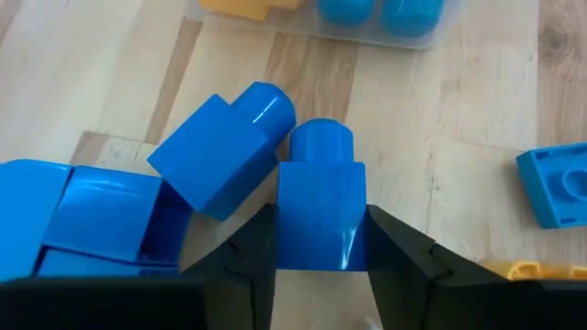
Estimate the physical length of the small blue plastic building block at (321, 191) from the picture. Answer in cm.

5

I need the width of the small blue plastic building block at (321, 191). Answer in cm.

3

